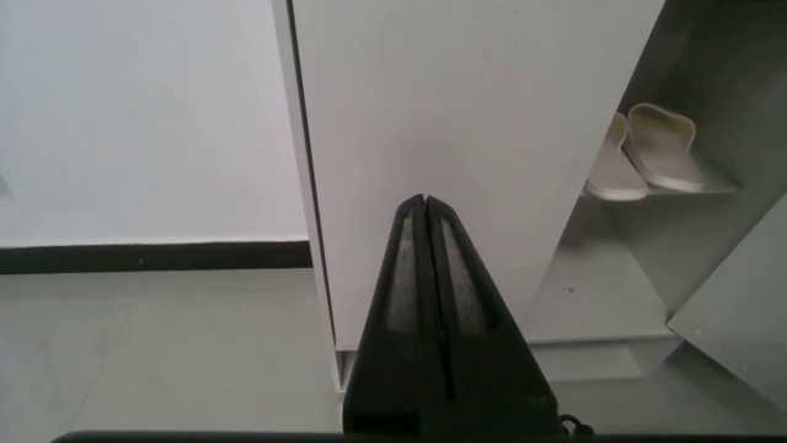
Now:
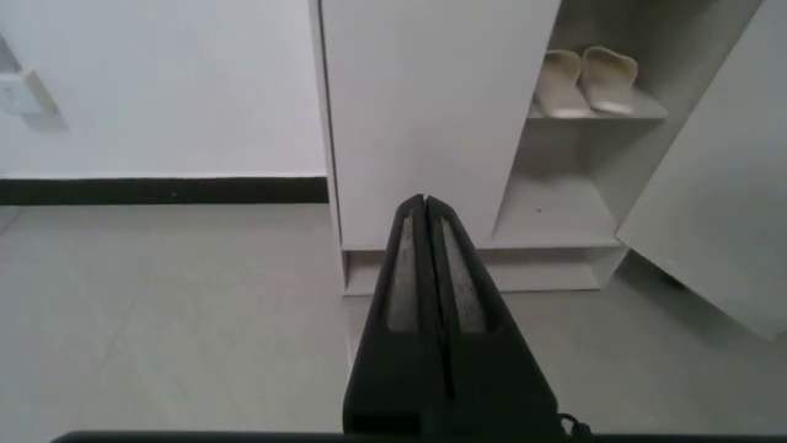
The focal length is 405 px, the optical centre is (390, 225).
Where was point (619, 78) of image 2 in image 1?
[671, 140]
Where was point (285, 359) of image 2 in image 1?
out of view
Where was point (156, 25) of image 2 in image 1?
[108, 77]
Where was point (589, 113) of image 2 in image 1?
[647, 193]
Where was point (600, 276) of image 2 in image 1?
[646, 367]
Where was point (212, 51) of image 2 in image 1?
[177, 106]
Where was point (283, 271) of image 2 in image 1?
[265, 359]
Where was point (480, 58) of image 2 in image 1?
[515, 142]
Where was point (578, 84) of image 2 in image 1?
[624, 149]
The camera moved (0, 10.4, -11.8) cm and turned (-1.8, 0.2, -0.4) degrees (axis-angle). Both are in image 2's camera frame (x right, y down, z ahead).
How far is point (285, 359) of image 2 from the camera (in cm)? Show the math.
Match in image 1: out of view, so can't triangulate
Depth ~ 64.5 cm
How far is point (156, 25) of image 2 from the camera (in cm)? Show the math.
Match in image 1: (108, 77)
Lens distortion: small
Corrected for the turn = (108, 77) rotated by (1.8, -0.2, 0.4) degrees = (104, 60)
Disparity in x = 104 - 156 = -52 px
Pixels from centre = 104 - 390 = -286 px
Depth = (focal length * move right - pixels from centre * move ahead) / disparity = (405 * 0 - (-286) * (-11.8)) / (-52) = (0 - 3374.8) / (-52) = -3374.8 / (-52) = 64.9 cm
